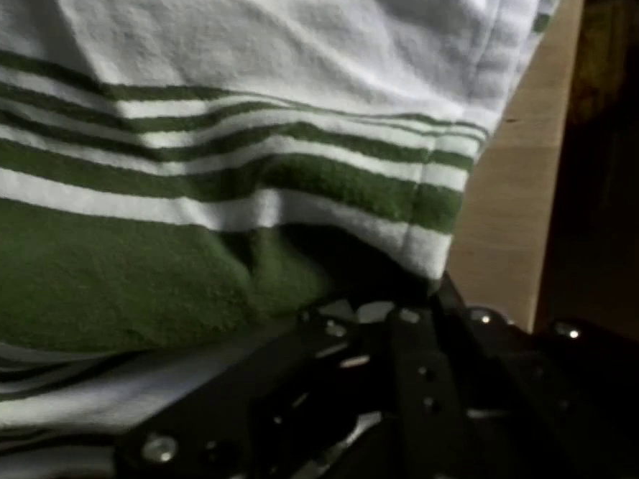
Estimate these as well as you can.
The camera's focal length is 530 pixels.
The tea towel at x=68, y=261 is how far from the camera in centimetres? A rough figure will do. That's 17 cm.
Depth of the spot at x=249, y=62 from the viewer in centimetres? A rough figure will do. It's roughly 17 cm from the lens.
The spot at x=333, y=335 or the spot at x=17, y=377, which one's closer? The spot at x=333, y=335 is closer.
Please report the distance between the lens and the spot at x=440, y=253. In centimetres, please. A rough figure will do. That's 15 cm.
